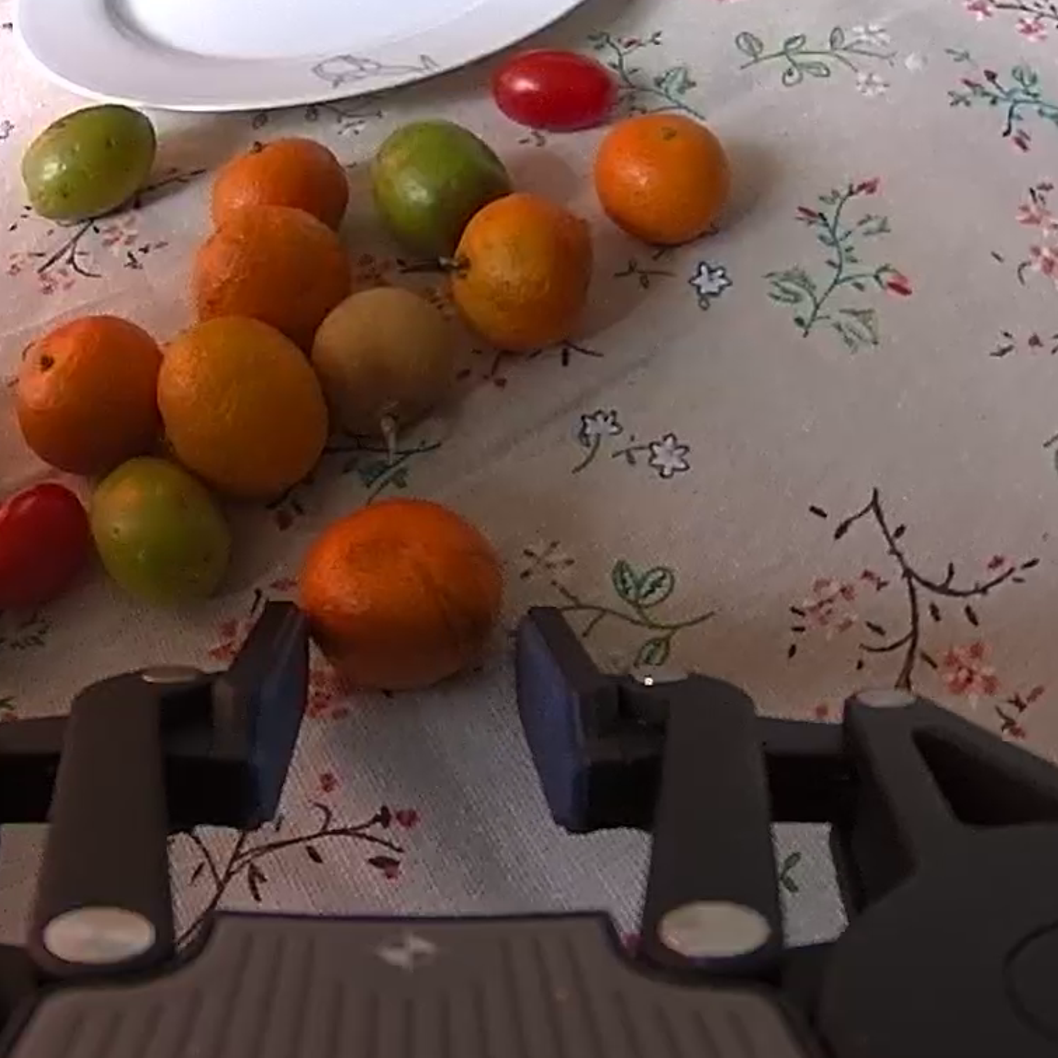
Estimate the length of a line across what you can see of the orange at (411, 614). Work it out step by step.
Physical size ≈ 3.1 cm
Opposite edges: (370, 503), (437, 682)
Size in the image = √((437 - 370)² + (682 - 503)²) = 191 px
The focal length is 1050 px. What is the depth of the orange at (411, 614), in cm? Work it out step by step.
Distance from the camera = focal length × physical size / size in the image = 1050 × 3.1 / 191 = 17.0 cm
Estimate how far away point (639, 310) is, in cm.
22.1
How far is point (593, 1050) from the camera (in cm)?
4.7
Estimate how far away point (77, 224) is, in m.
0.26
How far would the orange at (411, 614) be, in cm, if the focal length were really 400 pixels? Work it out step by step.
Distance from the camera = focal length × physical size / size in the image = 400 × 3.1 / 191 = 6.5 cm
